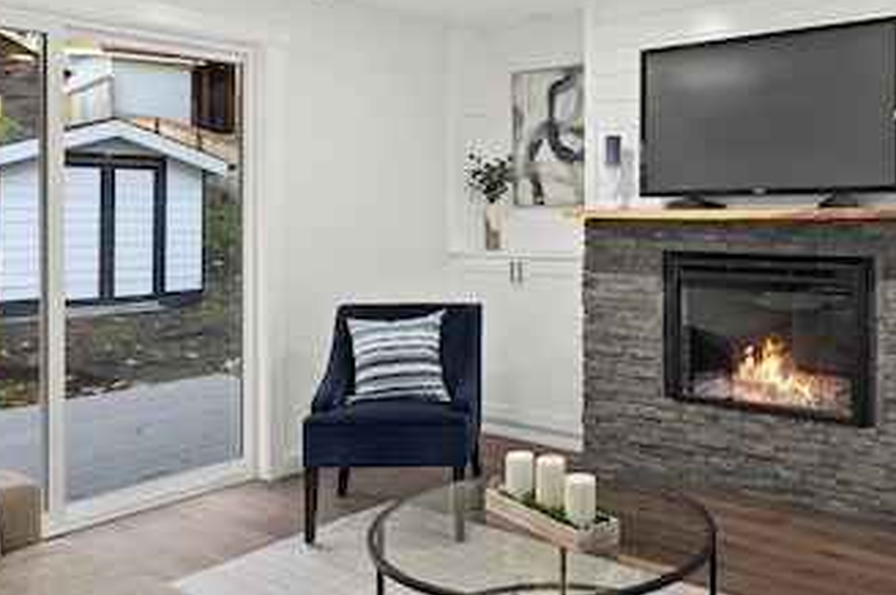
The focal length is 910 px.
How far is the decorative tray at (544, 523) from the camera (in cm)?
247.3
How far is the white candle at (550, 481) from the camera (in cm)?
256.2
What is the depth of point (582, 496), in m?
2.46
